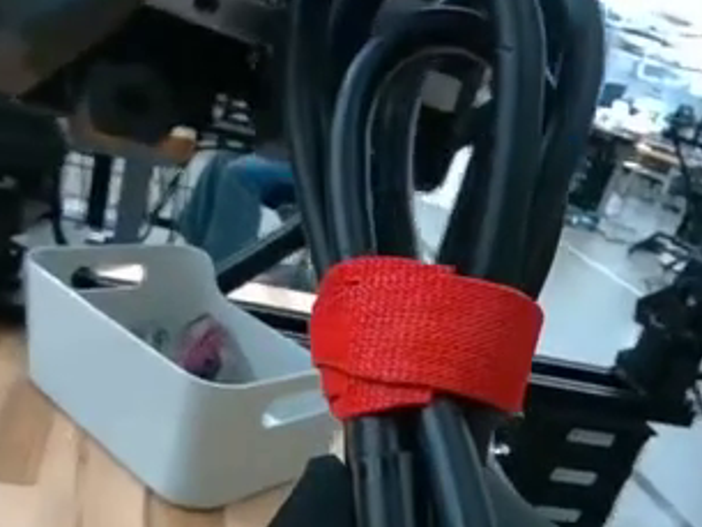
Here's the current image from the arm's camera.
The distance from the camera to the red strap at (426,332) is 3.3 inches.
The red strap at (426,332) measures 0.6 inches across.
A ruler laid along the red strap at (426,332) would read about 1.1 inches.
